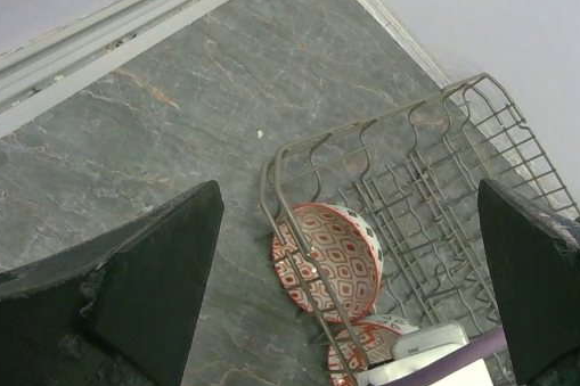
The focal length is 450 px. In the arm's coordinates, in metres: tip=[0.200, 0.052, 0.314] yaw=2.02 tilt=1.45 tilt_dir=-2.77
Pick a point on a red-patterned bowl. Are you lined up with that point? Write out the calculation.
Red-patterned bowl: pixel (345, 248)
Where the gripper would land if lowered straight down: (139, 317)
Offset right in the picture ≈ 0.141 m
Offset up in the picture ≈ 0.058 m
Picture right, in the arm's axes = (cos(yaw), sin(yaw)) = (cos(2.02), sin(2.02)) = (-0.434, 0.901)
Picture up, in the arm's axes = (-sin(yaw), cos(yaw)) = (-0.901, -0.434)
Move = offset right × picture right + offset up × picture up = 0.141 × (-0.434, 0.901) + 0.058 × (-0.901, -0.434) = (-0.113, 0.102) m
New position = tip + move = (0.200, 0.052) + (-0.113, 0.102) = (0.087, 0.154) m
Length of the move = √((-0.113)² + 0.102²) = 0.152 m
Lined up (within 0.02 m)? 0.152 ≥ 0.02, so no
